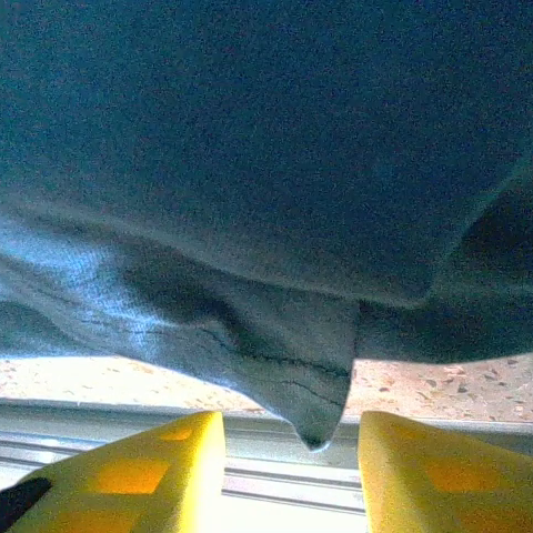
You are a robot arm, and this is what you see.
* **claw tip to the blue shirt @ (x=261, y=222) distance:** 5.0 centimeters
